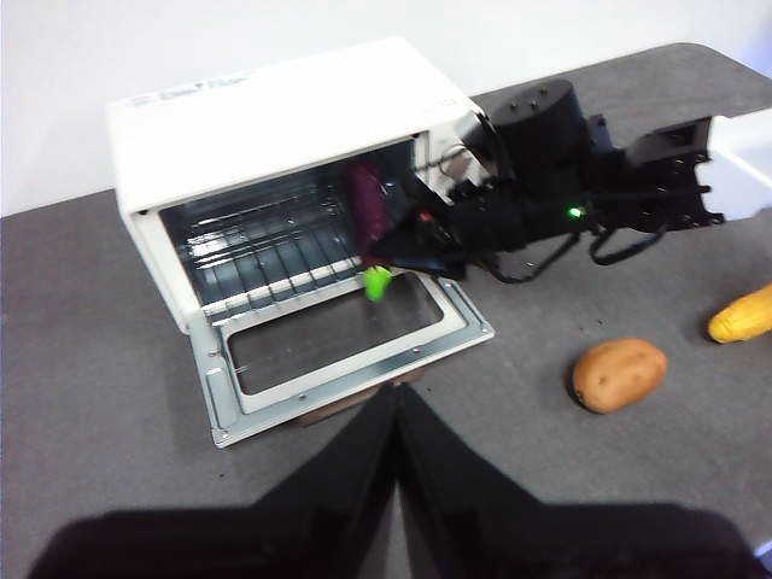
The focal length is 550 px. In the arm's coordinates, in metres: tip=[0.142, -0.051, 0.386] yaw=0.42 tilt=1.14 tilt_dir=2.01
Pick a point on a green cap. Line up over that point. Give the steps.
Green cap: at (376, 276)
Going straight down, the gripper lands: below the image
Offset right in the image ≈ -0.032 m
Offset up in the image ≈ 0.340 m
Image right, in the arm's axes = (cos(yaw), sin(yaw)) = (cos(0.42), sin(0.42)) = (0.913, 0.408)
Image up, in the arm's axes = (-sin(yaw), cos(yaw)) = (-0.408, 0.913)
Move = offset right · image right + offset up · image up = -0.032 · (0.913, 0.408) + 0.340 · (-0.408, 0.913) = (-0.168, 0.297) m
Target = tip + move = (0.142, -0.051) + (-0.168, 0.297) = (-0.026, 0.246) m
Length of the move = √((-0.168)² + 0.297²) = 0.341 m
Lined up already (within 0.02 m)? 0.341 ≥ 0.02, so no
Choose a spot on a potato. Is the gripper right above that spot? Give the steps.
Potato: at (618, 373)
Going straight down, the gripper lands: below the image
Offset right in the image ≈ 0.193 m
Offset up in the image ≈ 0.243 m
Image right, in the arm's axes = (cos(yaw), sin(yaw)) = (cos(0.42), sin(0.42)) = (0.913, 0.408)
Image up, in the arm's axes = (-sin(yaw), cos(yaw)) = (-0.408, 0.913)
Move = offset right · image right + offset up · image up = 0.193 · (0.913, 0.408) + 0.243 · (-0.408, 0.913) = (0.077, 0.301) m
Target = tip + move = (0.142, -0.051) + (0.077, 0.301) = (0.219, 0.250) m
Length of the move = √(0.077² + 0.301²) = 0.311 m
Lined up (within 0.02 m)? 0.311 ≥ 0.02, so no
